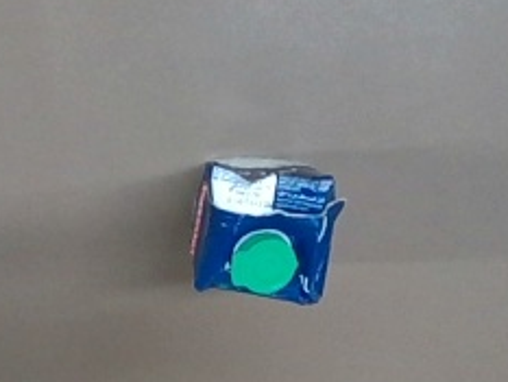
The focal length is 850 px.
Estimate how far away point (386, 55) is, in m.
0.622
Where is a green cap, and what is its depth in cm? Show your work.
Position in the image: (262, 258)
Endpoints: (232, 261), (297, 261)
Span in the image = 297 - 232 = 65 px
Real span ≈ 3.4 cm
Distance from the camera = focal length × real span / span in the image = 850 × 3.4 / 65 = 44.5 cm
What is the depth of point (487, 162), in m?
0.624
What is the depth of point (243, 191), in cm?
43.2
